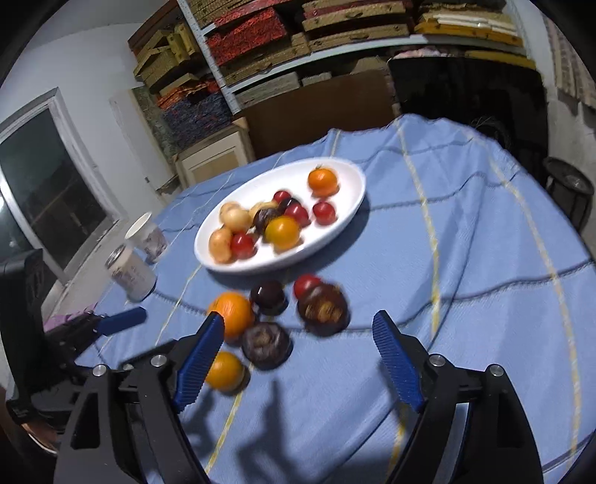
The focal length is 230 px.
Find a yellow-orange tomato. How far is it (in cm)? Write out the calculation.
Location: (323, 185)
Edges: (316, 167), (329, 196)
Size in pixels = √((329 − 316)² + (196 − 167)²) = 32 px
Physical size ≈ 4.6 cm
Distance = focal length × physical size ÷ size in pixels = 230 × 4.6 ÷ 32 = 33.1 cm
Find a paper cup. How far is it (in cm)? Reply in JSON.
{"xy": [148, 237], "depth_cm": 36.9}
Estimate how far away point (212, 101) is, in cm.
118.3
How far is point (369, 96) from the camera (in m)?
0.934
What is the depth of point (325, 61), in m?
0.929
